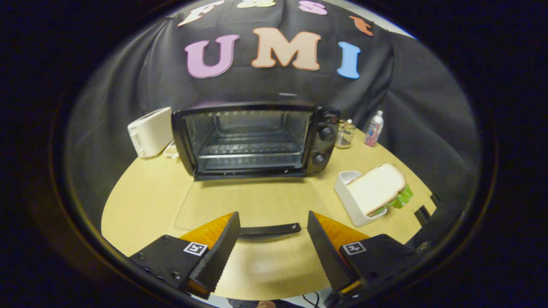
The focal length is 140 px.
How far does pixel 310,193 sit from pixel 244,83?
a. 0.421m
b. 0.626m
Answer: b
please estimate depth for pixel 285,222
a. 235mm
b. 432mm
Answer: a
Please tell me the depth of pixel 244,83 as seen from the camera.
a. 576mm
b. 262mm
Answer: a
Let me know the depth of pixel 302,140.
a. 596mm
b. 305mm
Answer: b
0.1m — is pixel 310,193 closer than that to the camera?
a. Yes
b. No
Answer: b
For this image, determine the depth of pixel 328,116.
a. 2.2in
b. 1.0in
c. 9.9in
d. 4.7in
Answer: c
